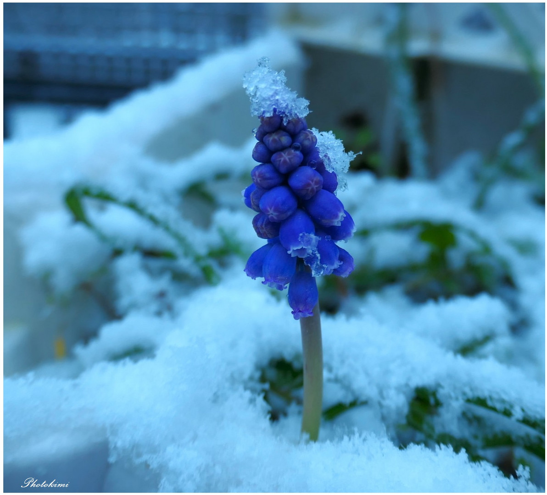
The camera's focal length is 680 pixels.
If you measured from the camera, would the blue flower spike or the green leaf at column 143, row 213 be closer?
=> the blue flower spike
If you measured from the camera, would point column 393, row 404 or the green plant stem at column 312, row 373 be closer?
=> the green plant stem at column 312, row 373
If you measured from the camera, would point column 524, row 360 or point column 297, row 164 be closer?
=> point column 297, row 164
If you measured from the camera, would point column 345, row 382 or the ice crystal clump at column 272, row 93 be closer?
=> the ice crystal clump at column 272, row 93
